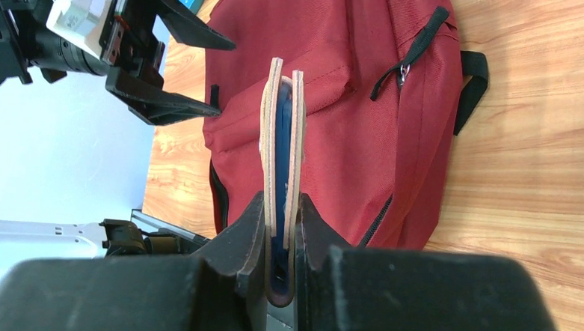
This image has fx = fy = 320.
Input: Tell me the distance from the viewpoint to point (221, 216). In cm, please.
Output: About 43.3 cm.
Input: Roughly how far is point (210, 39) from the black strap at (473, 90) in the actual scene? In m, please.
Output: Somewhere around 0.278 m.
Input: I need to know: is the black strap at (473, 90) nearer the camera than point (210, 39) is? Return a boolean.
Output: true
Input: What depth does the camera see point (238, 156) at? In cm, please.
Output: It's about 39.5 cm away.
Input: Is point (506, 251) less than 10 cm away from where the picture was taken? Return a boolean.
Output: false
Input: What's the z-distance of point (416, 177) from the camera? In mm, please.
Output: The camera is 242 mm from point (416, 177).
